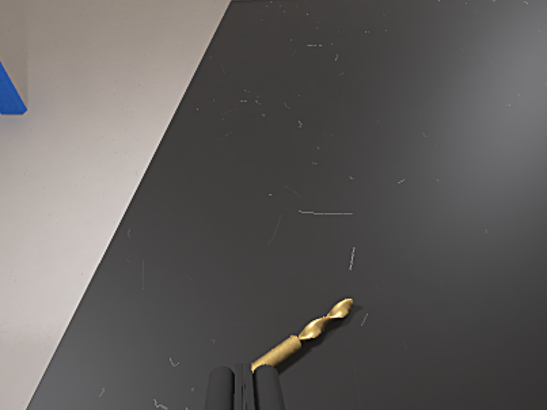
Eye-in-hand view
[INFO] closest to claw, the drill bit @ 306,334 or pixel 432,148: The drill bit @ 306,334.
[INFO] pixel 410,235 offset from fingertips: Right by 12.2 cm; up by 1.8 cm; forward by 16.8 cm.
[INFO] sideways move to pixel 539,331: Right by 16.8 cm.
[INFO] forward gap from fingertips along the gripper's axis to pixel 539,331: 10.7 cm.
